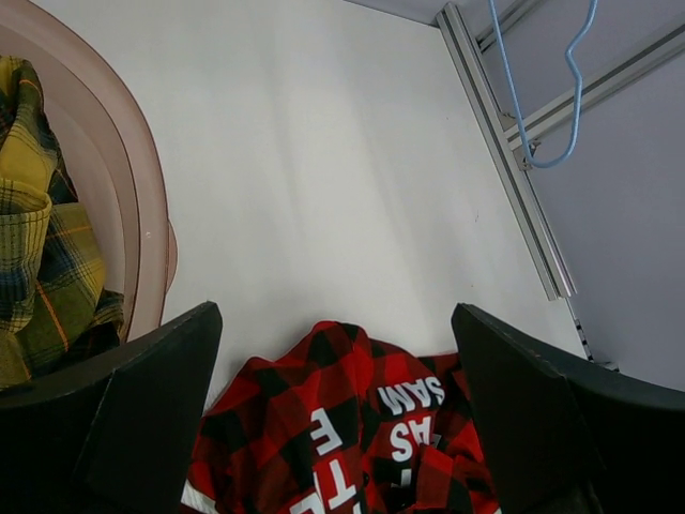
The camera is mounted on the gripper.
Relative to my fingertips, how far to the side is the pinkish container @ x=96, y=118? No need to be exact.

Left: 202 millimetres.

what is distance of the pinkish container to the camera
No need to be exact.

About 338 millimetres.

